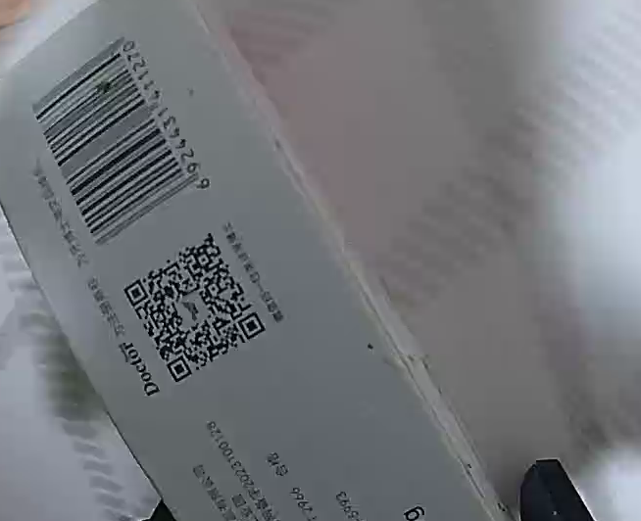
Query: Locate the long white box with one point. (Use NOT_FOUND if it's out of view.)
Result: (237, 355)
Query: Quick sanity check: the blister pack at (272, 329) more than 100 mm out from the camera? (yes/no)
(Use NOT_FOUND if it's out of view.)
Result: NOT_FOUND
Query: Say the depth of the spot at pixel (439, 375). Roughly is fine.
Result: 115 mm.
